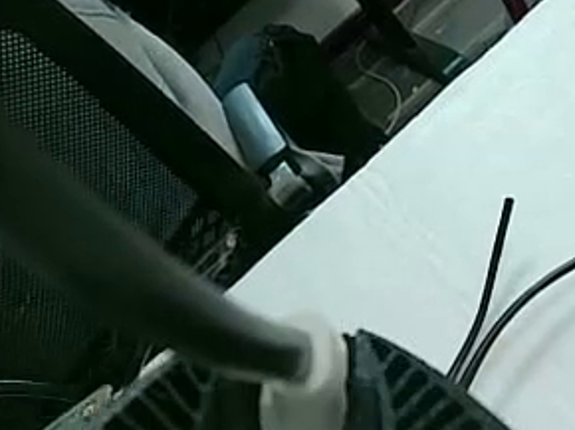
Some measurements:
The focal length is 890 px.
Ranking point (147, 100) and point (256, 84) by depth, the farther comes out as point (256, 84).
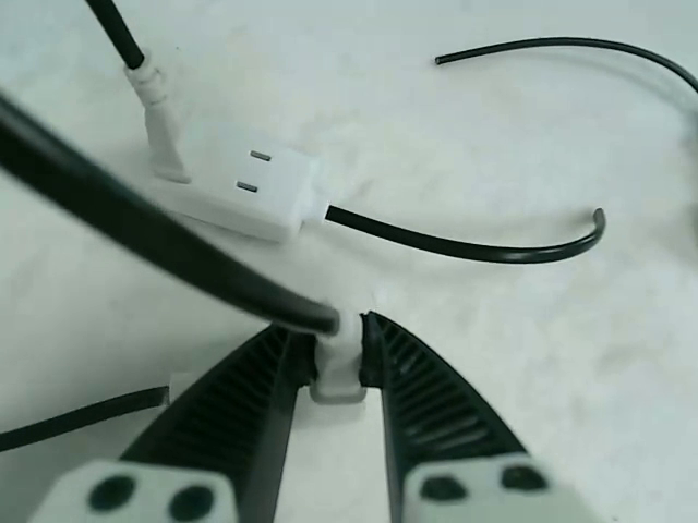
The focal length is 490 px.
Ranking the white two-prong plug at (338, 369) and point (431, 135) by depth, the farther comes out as point (431, 135).
